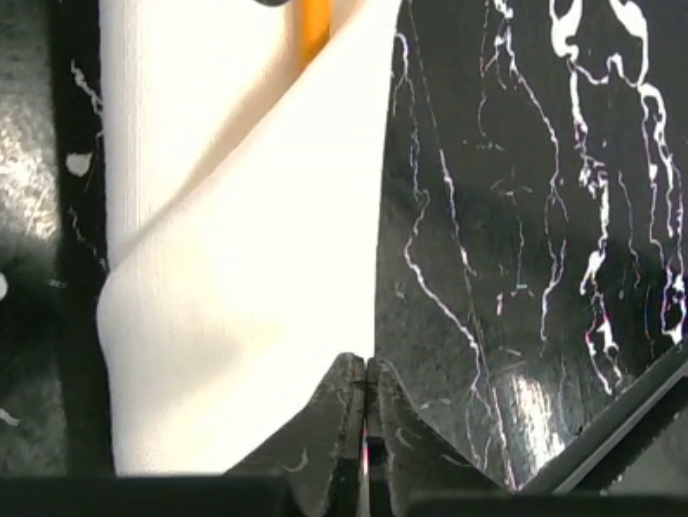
Which one is closer to the lens, pixel (281, 380) or pixel (401, 240), in this image? Tell me briefly. Pixel (281, 380), it seems.
What's the distance from my viewpoint to pixel (345, 429)? Tell me briefly. It's 100 mm away.
How far is pixel (108, 429) from me, looking through this camera? Tell me briefly. The depth is 180 mm.
Guess how far pixel (525, 30) is from the lens. Tell me briefly. Depth: 248 mm.
Compare the depth of pixel (510, 398) and pixel (373, 82); which is closer to the camera? Tell me briefly. Pixel (373, 82).
If I drew a straight line from pixel (401, 240) to pixel (510, 398), how long would it be? Tell me briefly. ~95 mm
Please determine how far apart pixel (373, 82) and pixel (281, 380) are. Tell me briefly. 80 mm
